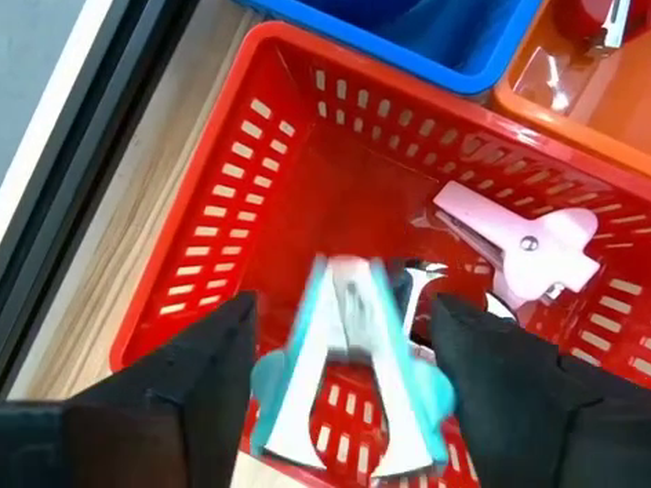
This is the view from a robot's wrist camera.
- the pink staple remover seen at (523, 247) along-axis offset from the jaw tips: 2.7 cm
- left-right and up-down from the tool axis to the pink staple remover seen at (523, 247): 5.3 cm right and 0.9 cm up
